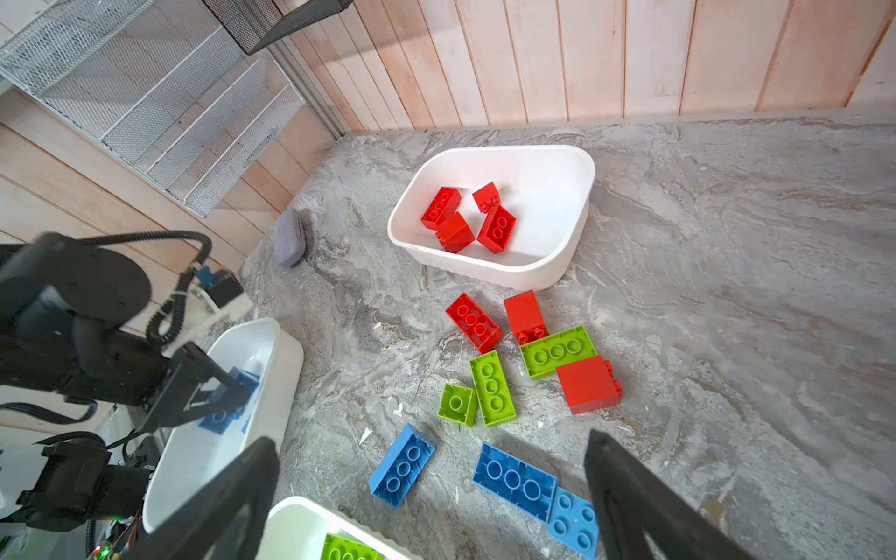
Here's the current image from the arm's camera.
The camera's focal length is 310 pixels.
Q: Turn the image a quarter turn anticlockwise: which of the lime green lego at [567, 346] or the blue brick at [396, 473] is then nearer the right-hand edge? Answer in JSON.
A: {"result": "the blue brick"}
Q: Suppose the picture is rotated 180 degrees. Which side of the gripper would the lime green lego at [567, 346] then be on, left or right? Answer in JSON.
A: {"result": "left"}
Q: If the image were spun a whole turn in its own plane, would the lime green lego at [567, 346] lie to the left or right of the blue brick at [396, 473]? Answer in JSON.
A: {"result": "right"}
